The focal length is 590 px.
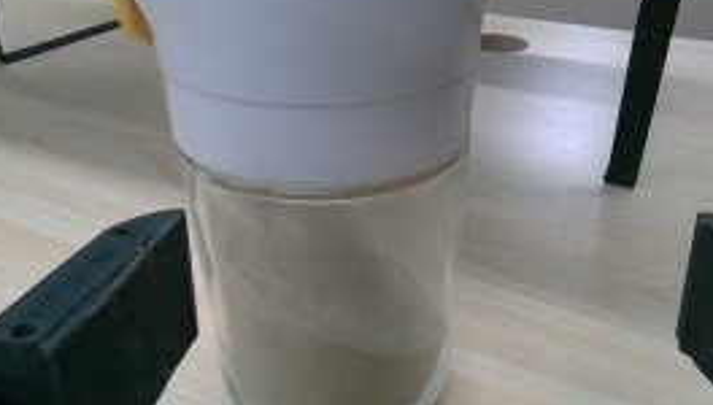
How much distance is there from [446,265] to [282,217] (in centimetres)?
4.1

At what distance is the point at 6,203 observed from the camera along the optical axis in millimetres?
247

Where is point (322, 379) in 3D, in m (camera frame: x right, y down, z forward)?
(-0.007, 0.037, 0.122)

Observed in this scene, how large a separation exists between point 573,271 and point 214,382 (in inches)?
4.90

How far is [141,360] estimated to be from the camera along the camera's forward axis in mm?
80

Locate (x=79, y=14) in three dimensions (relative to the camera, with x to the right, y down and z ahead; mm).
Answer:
(-234, -159, 504)

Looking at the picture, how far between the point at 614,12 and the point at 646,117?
127.3 centimetres

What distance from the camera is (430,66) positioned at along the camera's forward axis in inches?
3.60

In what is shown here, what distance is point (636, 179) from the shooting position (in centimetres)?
24.7

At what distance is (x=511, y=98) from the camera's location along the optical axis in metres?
0.34

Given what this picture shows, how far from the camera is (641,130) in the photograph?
9.02 inches

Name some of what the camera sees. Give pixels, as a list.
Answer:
- small glass shaker jar (317, 290)

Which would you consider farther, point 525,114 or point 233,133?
point 525,114

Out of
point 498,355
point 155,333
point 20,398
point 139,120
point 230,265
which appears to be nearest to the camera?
point 20,398

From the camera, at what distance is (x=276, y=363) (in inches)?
4.78

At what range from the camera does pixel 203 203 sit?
99 millimetres

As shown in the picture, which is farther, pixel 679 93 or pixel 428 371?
pixel 679 93

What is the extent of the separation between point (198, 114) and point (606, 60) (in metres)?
0.38
